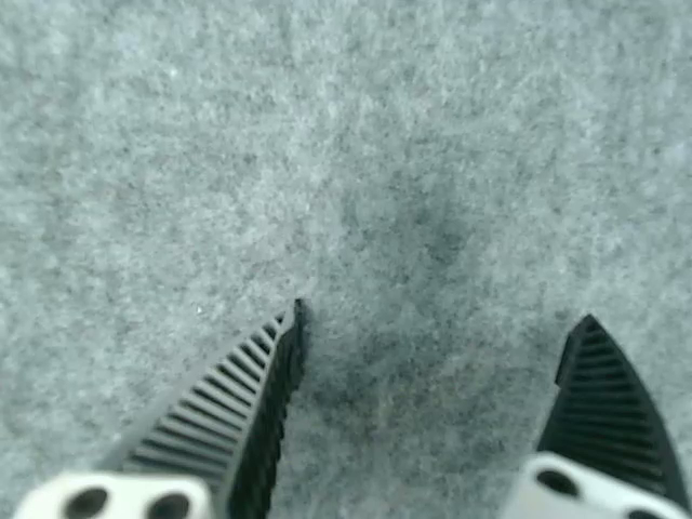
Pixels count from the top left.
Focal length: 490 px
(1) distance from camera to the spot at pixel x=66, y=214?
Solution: Relative to the camera, the spot at pixel x=66, y=214 sits at a depth of 0.110 metres.
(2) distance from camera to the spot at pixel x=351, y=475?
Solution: Relative to the camera, the spot at pixel x=351, y=475 sits at a depth of 0.142 metres.
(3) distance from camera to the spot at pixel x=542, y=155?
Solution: Relative to the camera, the spot at pixel x=542, y=155 sits at a depth of 0.133 metres.
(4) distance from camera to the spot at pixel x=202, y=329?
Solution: Relative to the camera, the spot at pixel x=202, y=329 sits at a depth of 0.121 metres.
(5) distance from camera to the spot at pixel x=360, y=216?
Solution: Relative to the camera, the spot at pixel x=360, y=216 sits at a depth of 0.125 metres.
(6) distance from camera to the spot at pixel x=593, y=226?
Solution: Relative to the camera, the spot at pixel x=593, y=226 sits at a depth of 0.141 metres.
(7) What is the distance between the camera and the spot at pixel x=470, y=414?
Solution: Seen from the camera, the spot at pixel x=470, y=414 lies at a depth of 0.146 metres.
